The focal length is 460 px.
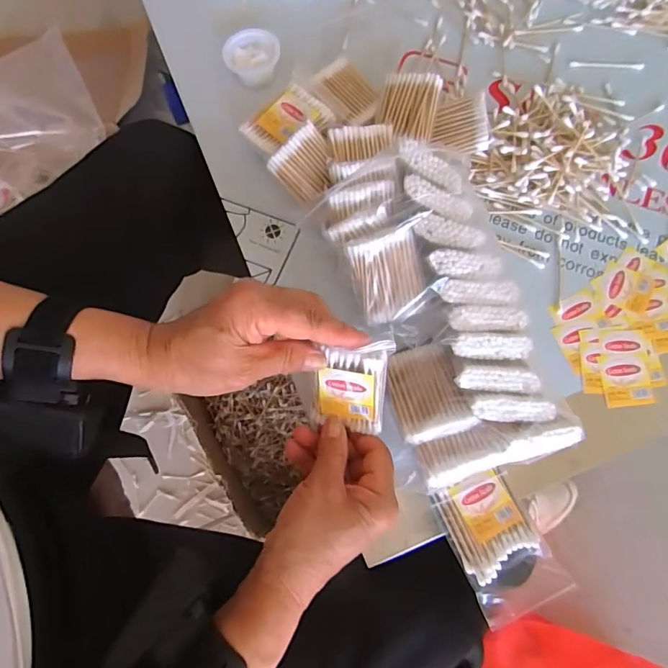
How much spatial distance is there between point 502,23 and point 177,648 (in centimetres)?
60.7

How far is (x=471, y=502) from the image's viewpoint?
351 mm

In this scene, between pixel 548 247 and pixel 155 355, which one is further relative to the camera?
pixel 548 247

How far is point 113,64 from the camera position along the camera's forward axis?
3.539ft

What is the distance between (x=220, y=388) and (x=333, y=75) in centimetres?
33.6

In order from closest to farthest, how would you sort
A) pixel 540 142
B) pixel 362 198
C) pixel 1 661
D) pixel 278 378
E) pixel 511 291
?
1. pixel 1 661
2. pixel 511 291
3. pixel 362 198
4. pixel 540 142
5. pixel 278 378

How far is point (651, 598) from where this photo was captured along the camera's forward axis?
2.386ft

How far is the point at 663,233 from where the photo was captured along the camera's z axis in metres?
0.42

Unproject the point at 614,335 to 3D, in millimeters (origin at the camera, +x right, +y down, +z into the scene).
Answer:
(239, 1, 392)

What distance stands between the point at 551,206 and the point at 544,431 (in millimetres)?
216

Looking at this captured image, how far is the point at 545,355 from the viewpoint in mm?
390

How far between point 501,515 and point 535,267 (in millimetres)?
214

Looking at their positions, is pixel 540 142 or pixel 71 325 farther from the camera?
pixel 540 142

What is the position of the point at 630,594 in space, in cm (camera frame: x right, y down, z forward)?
(47.6, 41.8, 73.7)

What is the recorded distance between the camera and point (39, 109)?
2.900 feet

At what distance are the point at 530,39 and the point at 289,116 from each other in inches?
10.52

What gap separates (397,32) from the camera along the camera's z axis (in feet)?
1.56

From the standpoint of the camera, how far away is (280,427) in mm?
752

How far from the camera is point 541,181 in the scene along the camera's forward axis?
406 mm

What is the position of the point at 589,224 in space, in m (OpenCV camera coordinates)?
(0.227, -0.098, 0.409)

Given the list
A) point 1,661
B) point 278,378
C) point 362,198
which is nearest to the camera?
point 1,661

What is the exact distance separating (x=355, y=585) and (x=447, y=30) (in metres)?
0.53

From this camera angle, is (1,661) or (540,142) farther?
(540,142)
